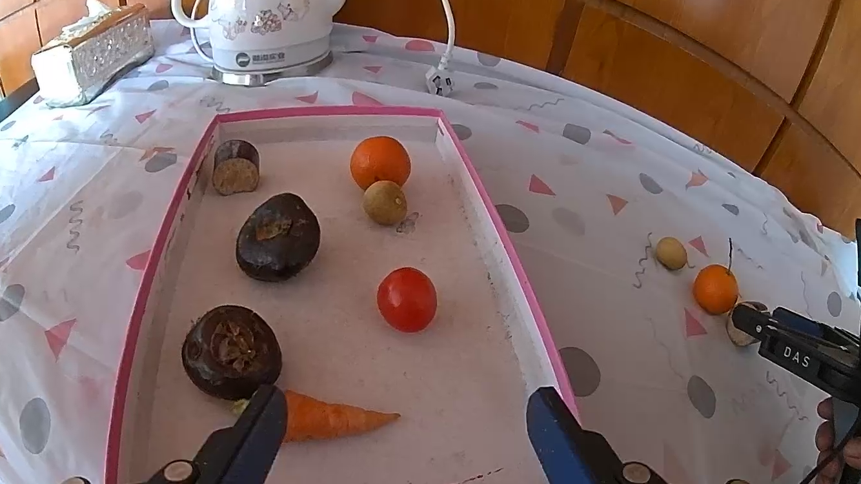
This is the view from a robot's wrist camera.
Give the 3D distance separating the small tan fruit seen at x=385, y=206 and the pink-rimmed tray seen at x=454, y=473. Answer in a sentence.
The distance is about 0.151 m.
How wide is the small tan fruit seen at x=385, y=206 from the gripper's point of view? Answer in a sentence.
It's about 0.027 m across.
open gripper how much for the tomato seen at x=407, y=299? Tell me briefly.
About 0.030 m.
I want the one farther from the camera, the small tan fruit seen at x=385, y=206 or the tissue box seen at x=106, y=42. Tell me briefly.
Farther: the tissue box
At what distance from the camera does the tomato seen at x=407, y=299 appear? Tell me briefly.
Depth: 0.182 m.
